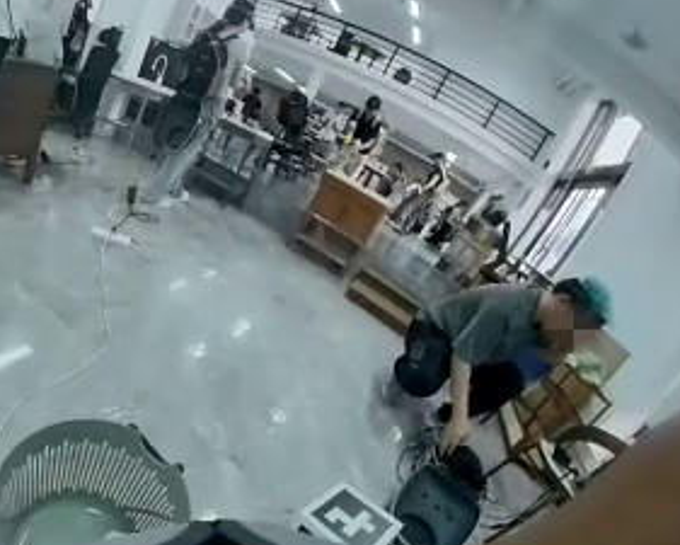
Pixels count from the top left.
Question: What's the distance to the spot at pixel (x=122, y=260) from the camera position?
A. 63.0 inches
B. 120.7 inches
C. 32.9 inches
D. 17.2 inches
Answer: A

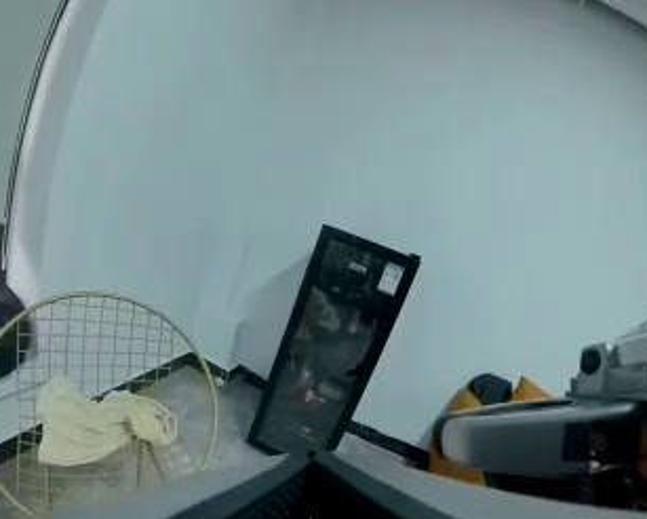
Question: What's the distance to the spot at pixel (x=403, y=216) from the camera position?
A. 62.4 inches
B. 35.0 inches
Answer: A

